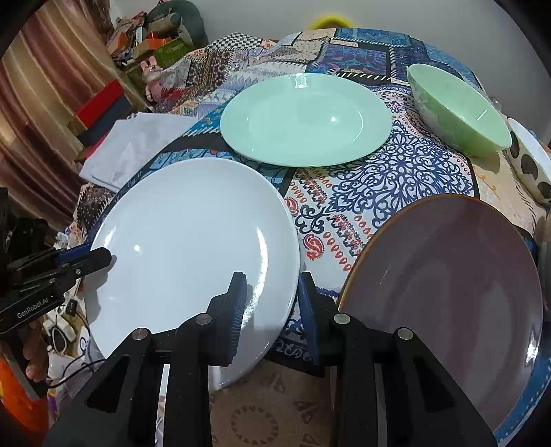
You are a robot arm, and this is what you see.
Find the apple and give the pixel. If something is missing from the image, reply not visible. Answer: not visible
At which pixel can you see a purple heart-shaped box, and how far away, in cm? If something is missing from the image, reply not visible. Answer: not visible
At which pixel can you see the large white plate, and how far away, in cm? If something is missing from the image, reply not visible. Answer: (193, 241), 15.6 centimeters
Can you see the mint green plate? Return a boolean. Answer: true
